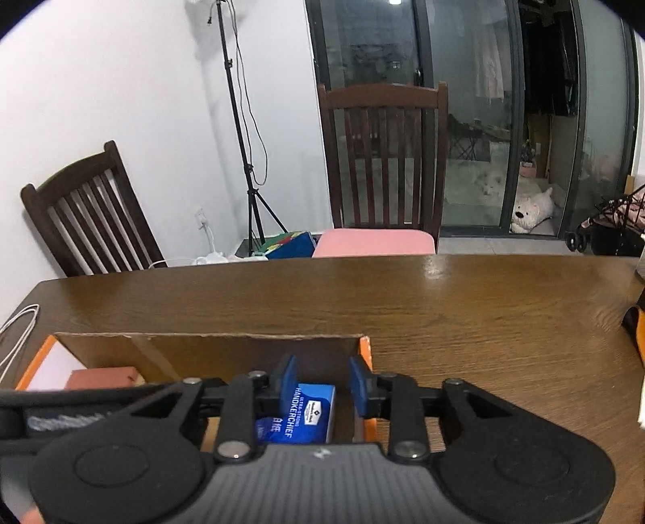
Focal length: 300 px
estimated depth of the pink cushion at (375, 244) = 89.2 centimeters.
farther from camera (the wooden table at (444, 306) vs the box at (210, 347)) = The wooden table.
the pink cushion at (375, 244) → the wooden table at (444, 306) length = 61.9 centimeters.
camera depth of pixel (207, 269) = 40.6 centimeters.
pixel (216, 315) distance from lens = 32.5 centimeters.
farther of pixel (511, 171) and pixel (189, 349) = Pixel (511, 171).
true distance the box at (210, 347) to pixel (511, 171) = 193.2 centimeters.
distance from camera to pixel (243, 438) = 6.1 centimeters.
